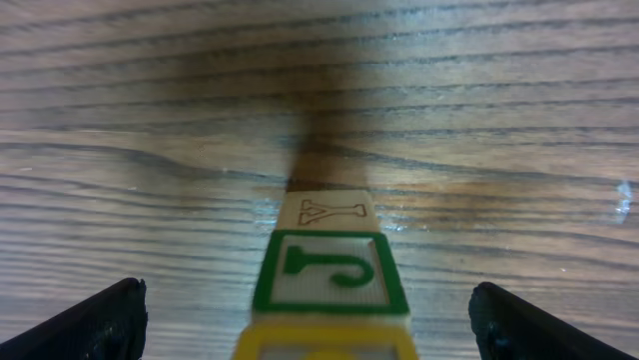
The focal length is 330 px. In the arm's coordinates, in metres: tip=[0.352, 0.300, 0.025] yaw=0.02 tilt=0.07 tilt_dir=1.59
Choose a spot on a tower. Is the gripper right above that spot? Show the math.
Tower: at (334, 272)
Going straight down, the gripper lands at: (316, 245)
Gap right in the picture ≈ 0.003 m
Gap up in the picture ≈ 0.023 m (measured in the arm's xy plane; from this camera angle, the point appears below the landing spot)
Picture right, in the arm's axes = (cos(yaw), sin(yaw)) = (cos(0.02), sin(0.02)) = (1.000, 0.020)
Picture up, in the arm's axes = (-sin(yaw), cos(yaw)) = (-0.020, 1.000)
Move = gap right × picture right + gap up × picture up = 0.003 × (1.000, 0.020) + 0.023 × (-0.020, 1.000) = (0.003, 0.023) m
Target = tip + move = (0.352, 0.300) + (0.003, 0.023) = (0.355, 0.323) m
Distance to move = √(0.003² + 0.023²) = 0.023 m
Lined up (within 0.02 m)? 0.023 ≥ 0.02, so no
